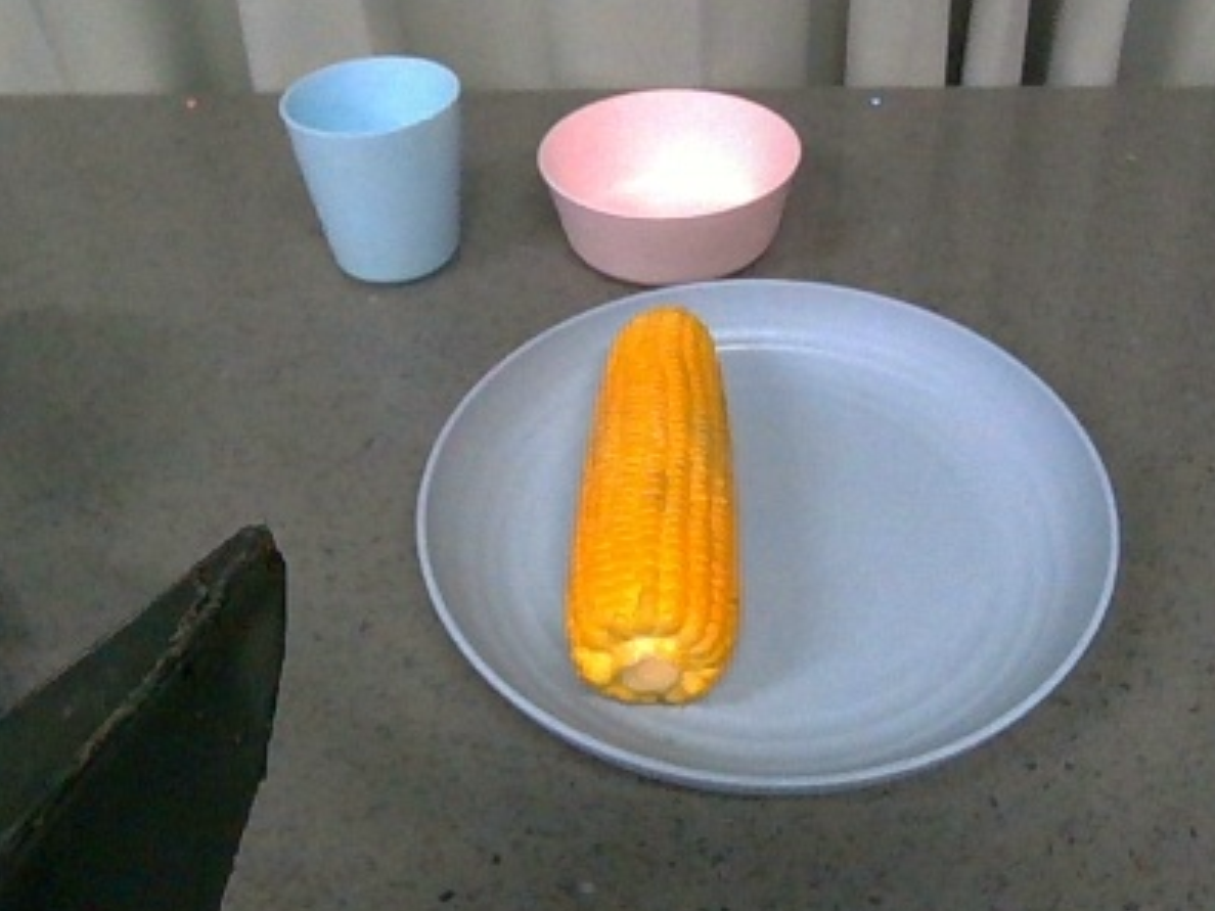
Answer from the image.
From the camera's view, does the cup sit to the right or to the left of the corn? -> Left.
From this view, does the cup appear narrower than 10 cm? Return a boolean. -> True
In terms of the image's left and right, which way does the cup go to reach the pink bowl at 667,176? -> Right.
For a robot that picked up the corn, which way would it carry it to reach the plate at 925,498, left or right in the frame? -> Right.
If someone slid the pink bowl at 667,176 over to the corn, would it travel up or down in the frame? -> Down.
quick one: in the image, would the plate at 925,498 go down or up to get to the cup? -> Up.
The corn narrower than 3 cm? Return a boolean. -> False
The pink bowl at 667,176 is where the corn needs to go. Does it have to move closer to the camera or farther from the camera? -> Farther.
